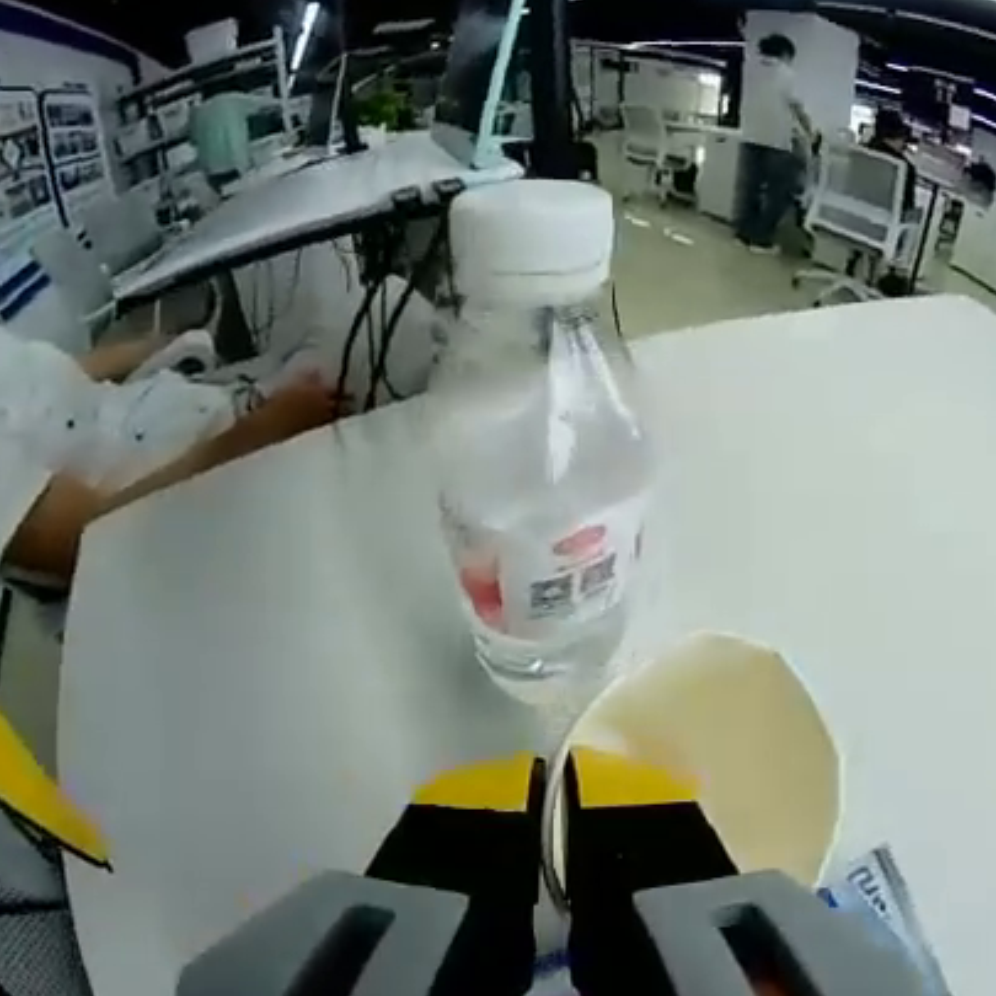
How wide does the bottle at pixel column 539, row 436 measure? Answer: About 0.049 m
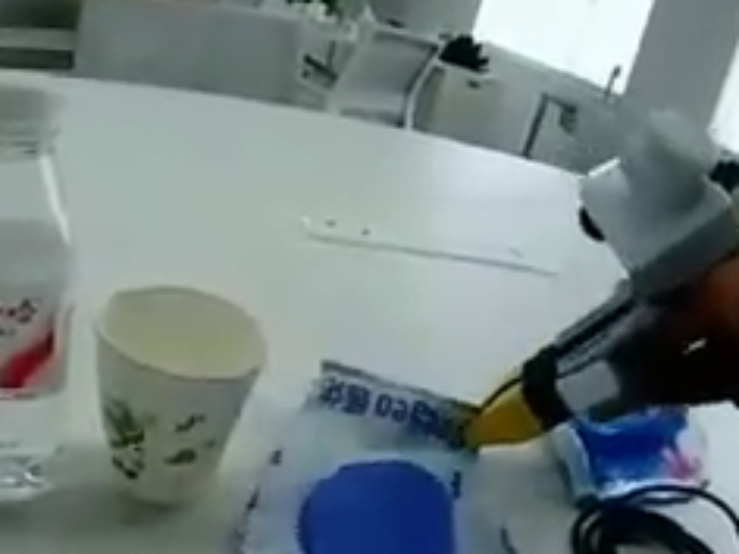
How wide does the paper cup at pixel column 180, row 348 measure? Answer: About 0.060 m
